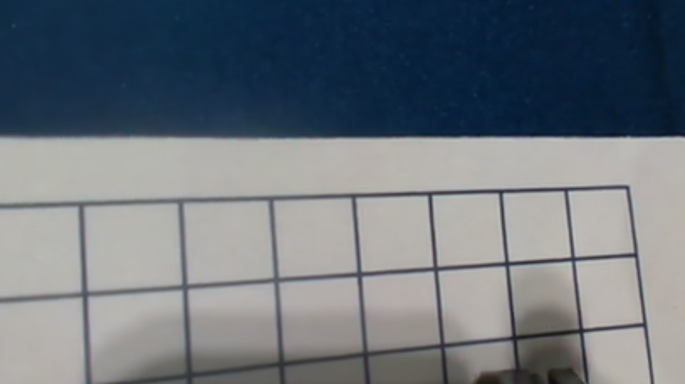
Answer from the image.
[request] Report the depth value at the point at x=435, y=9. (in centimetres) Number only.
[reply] 23.6
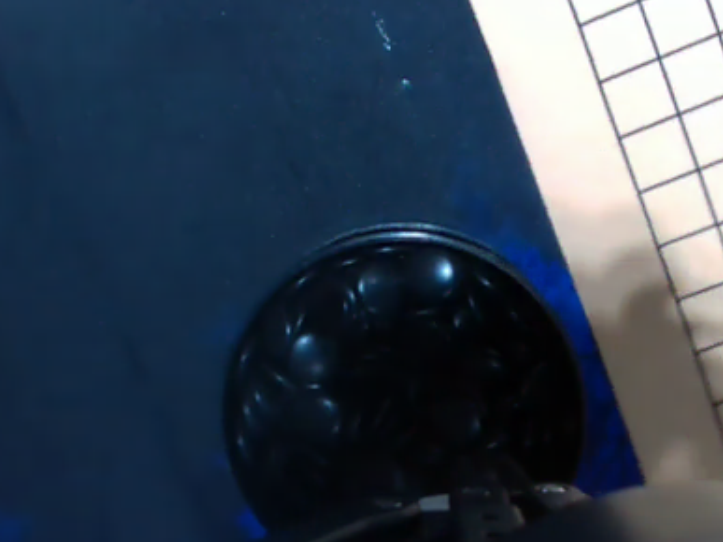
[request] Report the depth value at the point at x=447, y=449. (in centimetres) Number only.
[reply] 30.8
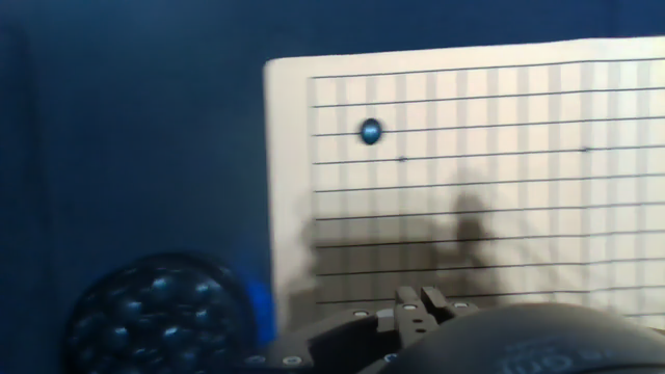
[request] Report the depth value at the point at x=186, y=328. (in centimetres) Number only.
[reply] 34.2
